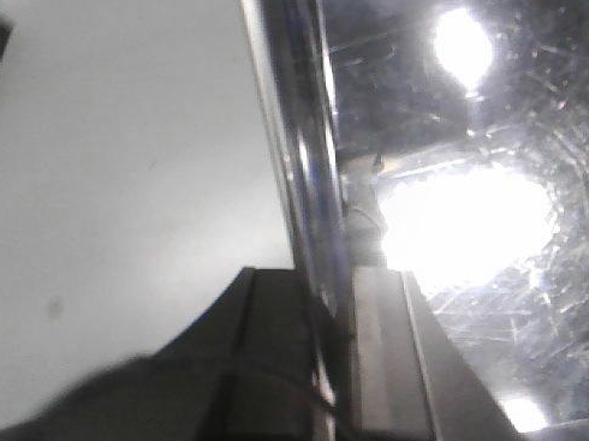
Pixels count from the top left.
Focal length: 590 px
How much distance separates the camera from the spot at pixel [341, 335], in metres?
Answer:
0.101
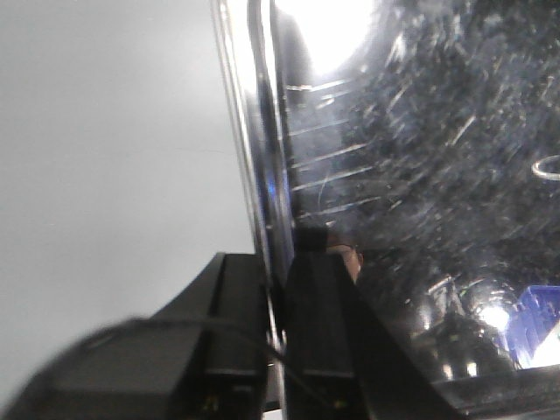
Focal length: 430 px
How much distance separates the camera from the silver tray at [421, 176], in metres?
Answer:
0.134
